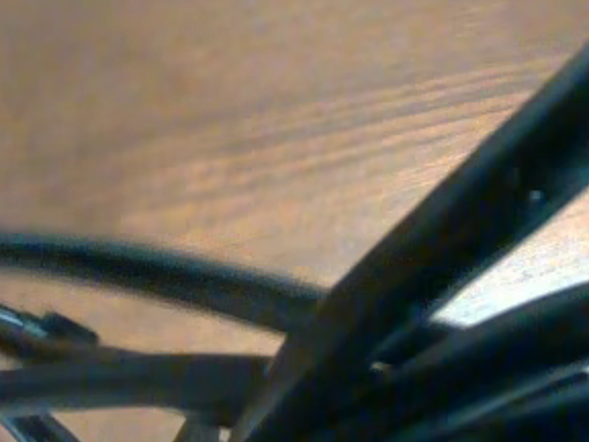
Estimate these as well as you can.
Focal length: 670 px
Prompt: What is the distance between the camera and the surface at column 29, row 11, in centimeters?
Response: 34.8

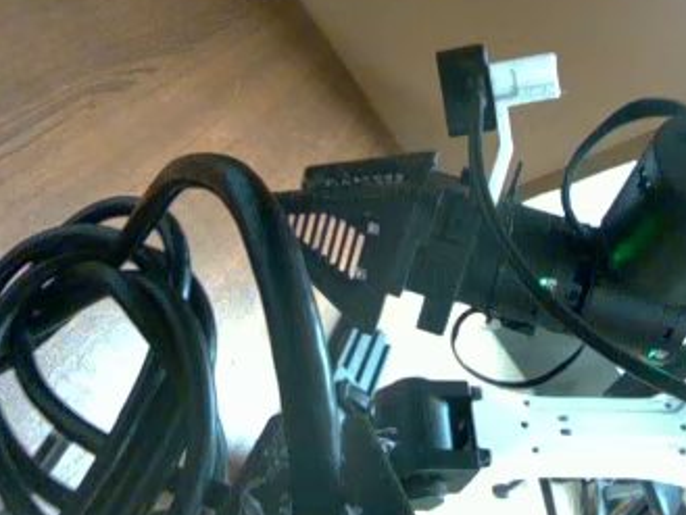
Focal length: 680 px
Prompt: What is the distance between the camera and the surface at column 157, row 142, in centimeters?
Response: 60.2

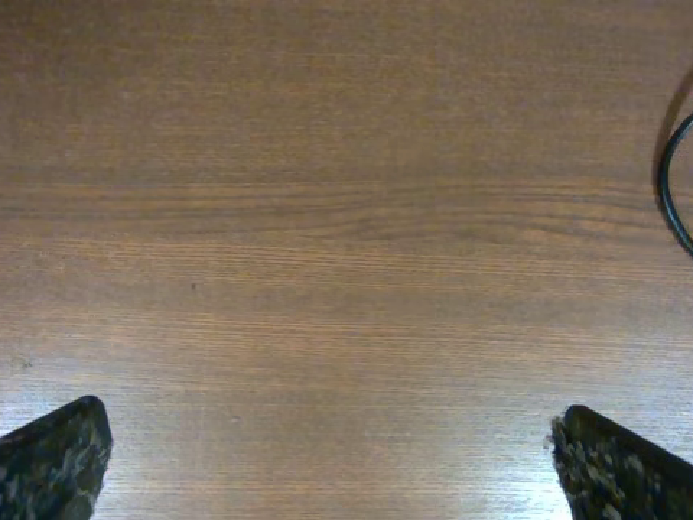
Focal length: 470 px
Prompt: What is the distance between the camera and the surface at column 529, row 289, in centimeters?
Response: 30.7

